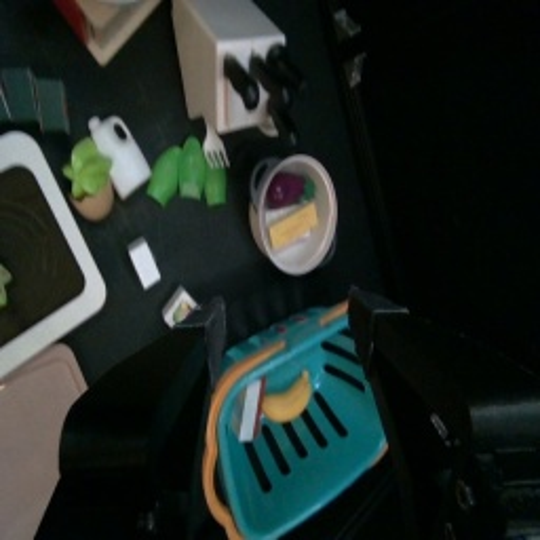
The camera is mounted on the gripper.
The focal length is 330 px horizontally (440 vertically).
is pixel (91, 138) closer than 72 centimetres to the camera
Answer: yep
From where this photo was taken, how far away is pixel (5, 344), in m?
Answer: It's 0.333 metres away.
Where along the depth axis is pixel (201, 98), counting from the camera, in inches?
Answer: Approximately 13.6 inches.
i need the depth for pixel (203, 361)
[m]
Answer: Somewhere near 0.115 metres.
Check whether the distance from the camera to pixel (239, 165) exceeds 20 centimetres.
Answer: yep
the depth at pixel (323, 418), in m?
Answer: Roughly 0.466 metres.
